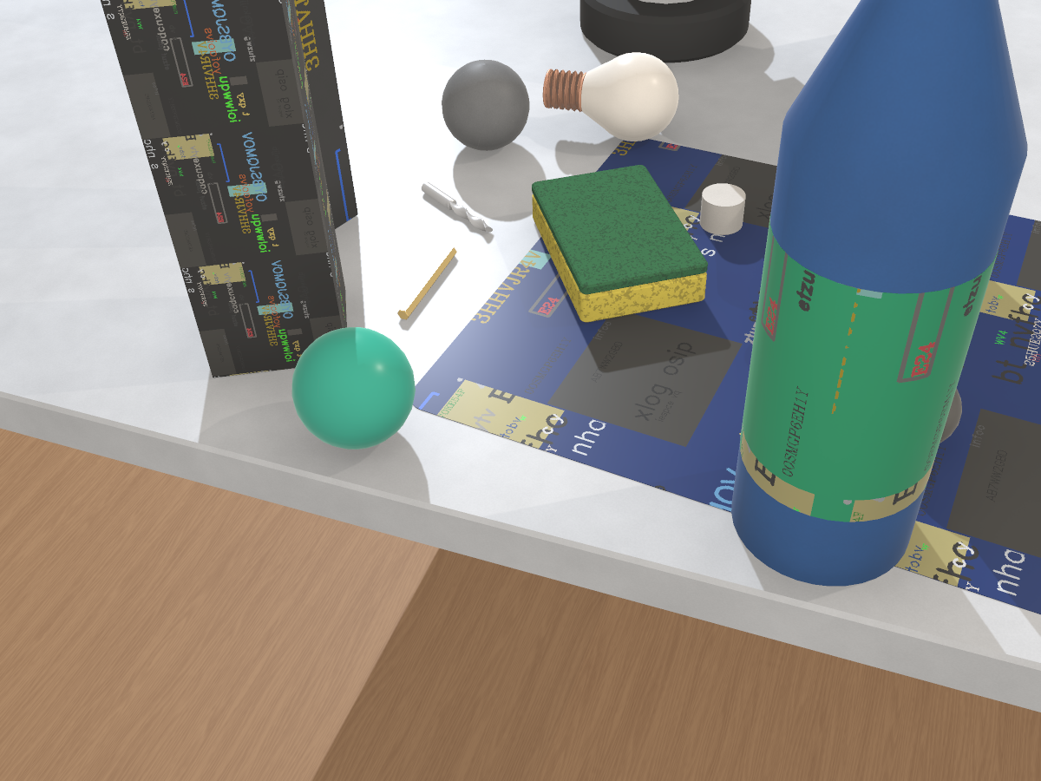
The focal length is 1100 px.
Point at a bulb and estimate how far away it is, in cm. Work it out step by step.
Position in the image: (618, 95)
Opposite edges: (568, 110), (677, 88)
Apparent size = sqrt((677 - 568)**2 + (110 - 88)**2) = 111 px
Physical size ~ 7.4 cm
Depth = focal length * physical size / apparent size = 1100 * 7.4 / 111 = 73.3 cm
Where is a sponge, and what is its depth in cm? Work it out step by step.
Position in the image: (618, 243)
Opposite edges: (550, 254), (685, 229)
Apparent size = sqrt((685 - 550)**2 + (254 - 229)**2) = 137 px
Physical size ~ 7.6 cm
Depth = focal length * physical size / apparent size = 1100 * 7.6 / 137 = 61.0 cm
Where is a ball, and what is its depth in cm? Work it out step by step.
Position in the image: (485, 105)
Opposite edges: (485, 60), (485, 150)
Apparent size = 150 - 60 = 90 px
Physical size ~ 5.5 cm
Depth = focal length * physical size / apparent size = 1100 * 5.5 / 90 = 67.2 cm
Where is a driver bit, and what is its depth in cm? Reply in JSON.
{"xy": [427, 283], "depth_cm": 61.0}
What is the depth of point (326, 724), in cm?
135.6
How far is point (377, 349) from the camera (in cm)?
49.5
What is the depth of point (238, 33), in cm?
44.9
